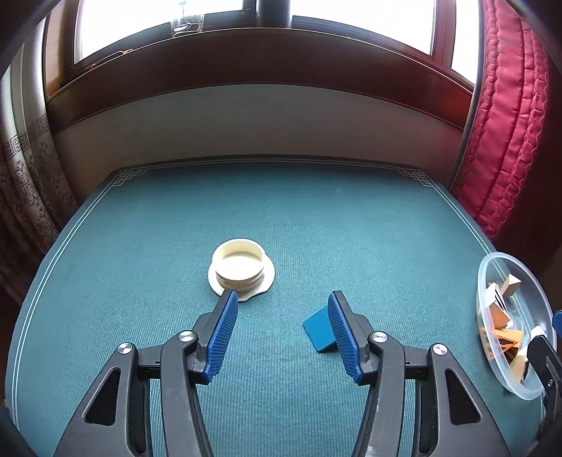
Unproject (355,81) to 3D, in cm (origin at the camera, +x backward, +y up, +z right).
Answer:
(-30.9, 29.0, 13.8)

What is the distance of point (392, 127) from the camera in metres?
0.38

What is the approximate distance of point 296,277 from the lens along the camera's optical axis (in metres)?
0.21

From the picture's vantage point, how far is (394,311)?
18.2 cm

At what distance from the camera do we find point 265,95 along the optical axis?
33.4 centimetres

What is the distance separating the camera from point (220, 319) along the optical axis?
9.0 centimetres

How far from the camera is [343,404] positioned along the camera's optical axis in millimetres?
122

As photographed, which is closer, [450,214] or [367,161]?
[450,214]

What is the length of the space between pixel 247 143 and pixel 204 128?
93 millimetres

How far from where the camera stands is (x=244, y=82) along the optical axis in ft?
1.01

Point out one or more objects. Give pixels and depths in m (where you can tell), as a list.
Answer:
- green table mat (281, 218): 0.276 m
- blue wedge block (318, 330): 0.161 m
- cream round lid (241, 269): 0.195 m
- clear bowl (491, 260)

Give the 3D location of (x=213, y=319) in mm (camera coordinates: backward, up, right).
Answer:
(-88, -36, -30)

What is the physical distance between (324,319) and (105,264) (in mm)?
255

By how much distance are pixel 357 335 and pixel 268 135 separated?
401 millimetres

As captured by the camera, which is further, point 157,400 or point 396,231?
point 396,231

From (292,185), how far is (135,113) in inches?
14.18

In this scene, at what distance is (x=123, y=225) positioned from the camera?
252mm

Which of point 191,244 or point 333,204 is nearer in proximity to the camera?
point 191,244
